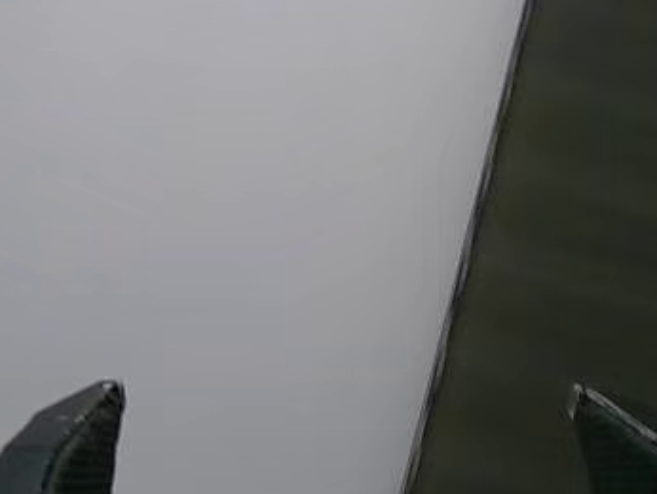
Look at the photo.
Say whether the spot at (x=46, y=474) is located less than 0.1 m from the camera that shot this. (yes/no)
yes
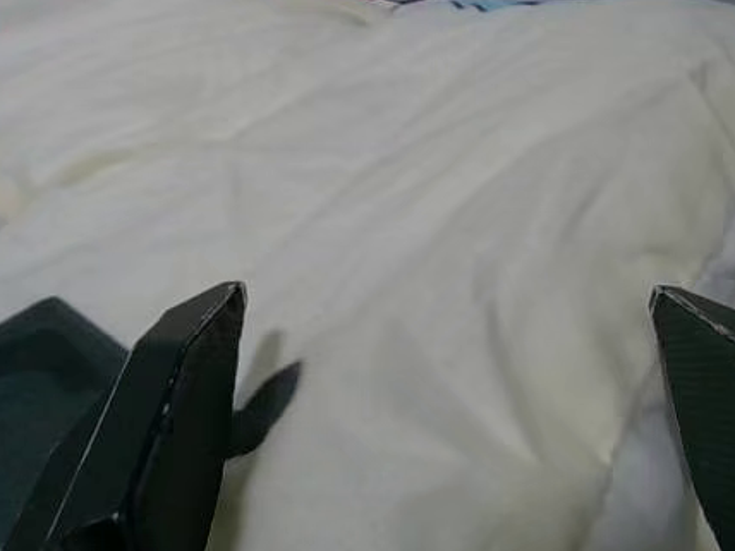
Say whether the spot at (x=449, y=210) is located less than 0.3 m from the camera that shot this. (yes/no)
yes
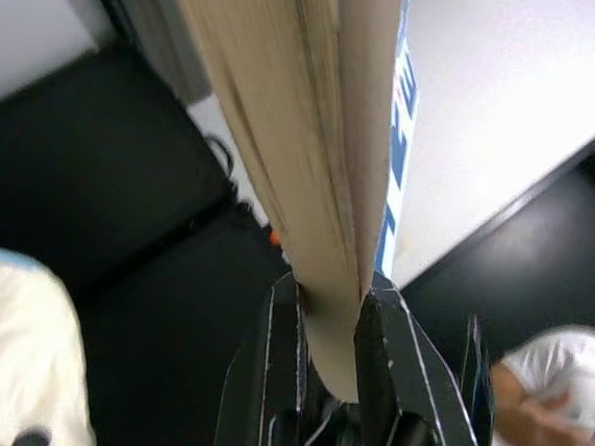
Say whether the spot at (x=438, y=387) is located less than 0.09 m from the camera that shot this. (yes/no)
yes
